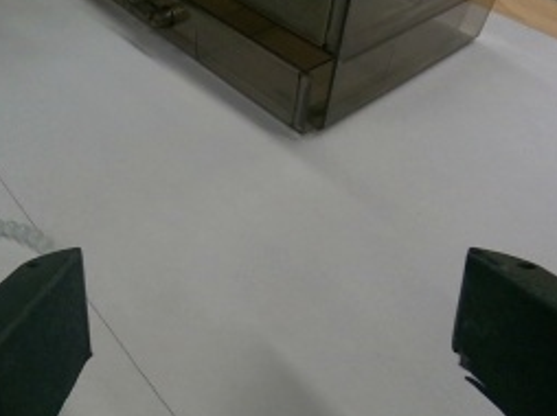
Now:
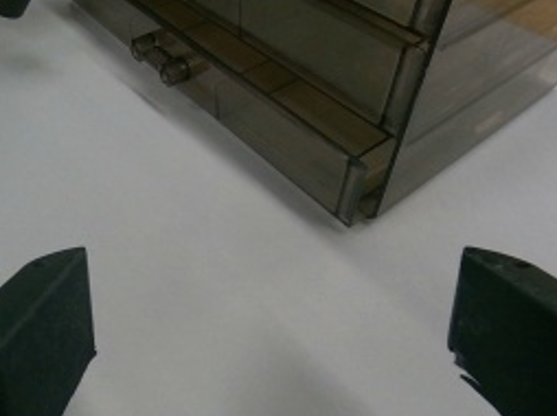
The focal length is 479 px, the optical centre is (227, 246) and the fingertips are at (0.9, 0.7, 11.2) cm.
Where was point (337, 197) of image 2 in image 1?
[292, 110]
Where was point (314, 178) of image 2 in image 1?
[275, 101]
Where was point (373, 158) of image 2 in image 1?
[319, 74]
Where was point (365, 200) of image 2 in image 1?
[314, 116]
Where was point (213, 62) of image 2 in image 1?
[194, 8]
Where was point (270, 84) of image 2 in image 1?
[246, 27]
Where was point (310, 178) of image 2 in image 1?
[272, 101]
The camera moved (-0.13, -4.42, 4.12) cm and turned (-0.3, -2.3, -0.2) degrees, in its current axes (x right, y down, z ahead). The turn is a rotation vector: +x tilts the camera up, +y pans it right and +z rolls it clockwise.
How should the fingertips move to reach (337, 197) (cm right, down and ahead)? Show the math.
In image 1: (292, 110)
Lens distortion: small
Without the rotation = (292, 110) rotated by (0.3, 2.3, 0.2) degrees = (312, 107)
Disparity in y = 107 - 197 = -90 px
Pixels from centre = 107 - 246 = -139 px
Depth = (focal length * move down - pixels from centre * move ahead) / disparity = (479 * (-4.42) - (-139) * 4.12) / (-90) = (-2117.18 - (-572.68)) / (-90) = -1544.5 / (-90) = 17.2 cm
Right of the camera = (x - centre x) * depth / focal length = (337 - 227) * 17.2 / 479 = 3.9 cm
Down from the camera = (y - centre y) * depth / focal length = (197 - 246) * 17.2 / 479 = -1.8 cm
Offset = (right, down, depth) - fingertips = (3.9, -1.8, 17.2) - (0.9, 0.7, 11.2) = (3.0, -2.5, 6.0) cm
Between the fingers? no
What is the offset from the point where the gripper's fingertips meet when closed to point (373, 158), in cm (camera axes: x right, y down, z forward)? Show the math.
In image 1: (319, 74)
Lens distortion: small
Without the rotation = (319, 74) rotated by (0.3, 2.3, 0.2) degrees = (340, 70)
Disparity in y = 70 - 158 = -88 px
Pixels from centre = 70 - 246 = -176 px
Depth = (focal length * move down - pixels from centre * move ahead) / disparity = (479 * (-4.42) - (-176) * 4.12) / (-88) = (-2117.18 - (-725.12)) / (-88) = -1392.06 / (-88) = 15.8 cm
Right of the camera = (x - centre x) * depth / focal length = (373 - 227) * 15.8 / 479 = 4.8 cm
Down from the camera = (y - centre y) * depth / focal length = (158 - 246) * 15.8 / 479 = -2.9 cm
Offset = (right, down, depth) - fingertips = (4.8, -2.9, 15.8) - (0.9, 0.7, 11.2) = (3.9, -3.6, 4.6) cm
Between the fingers? no
